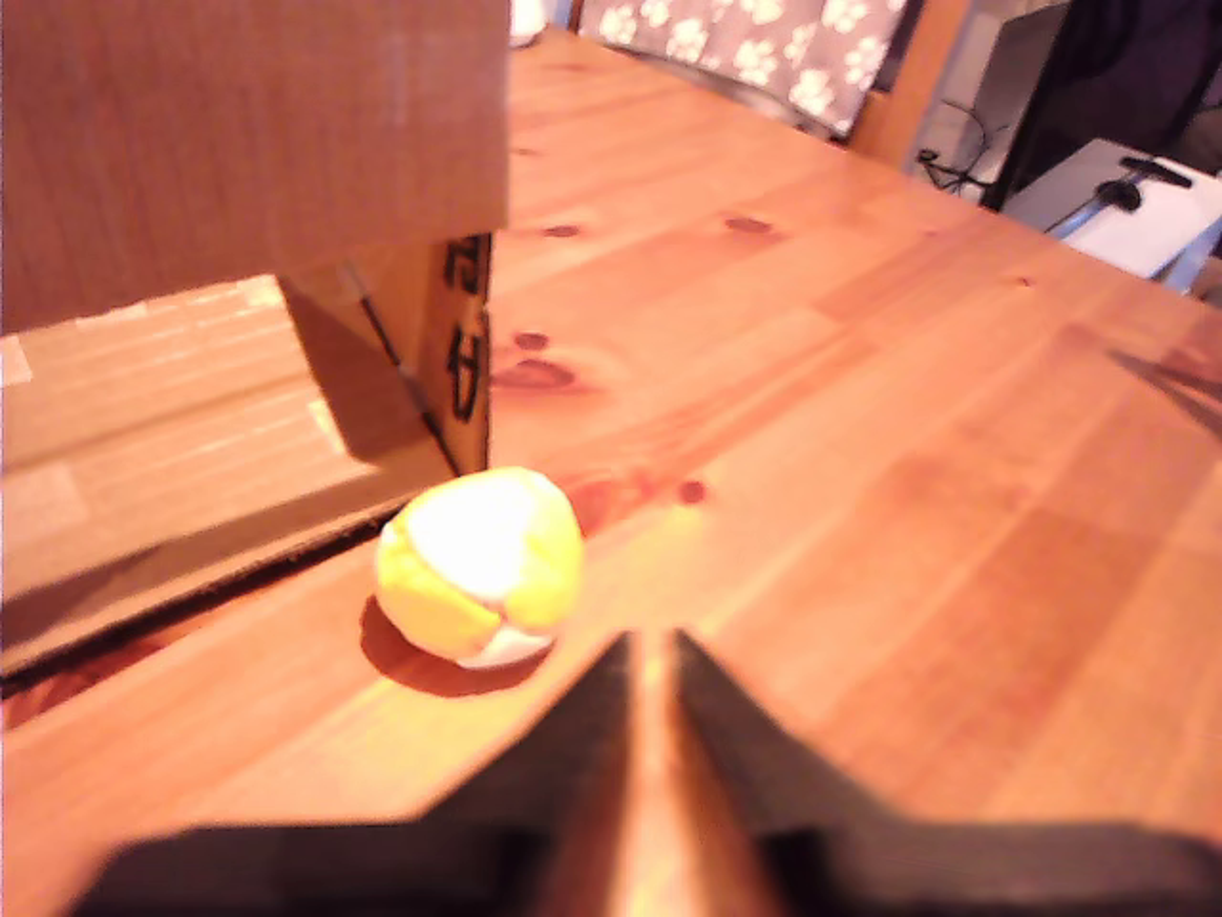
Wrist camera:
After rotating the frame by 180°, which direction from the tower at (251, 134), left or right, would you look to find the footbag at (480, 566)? left
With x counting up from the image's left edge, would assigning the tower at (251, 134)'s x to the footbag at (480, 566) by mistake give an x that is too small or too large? too small
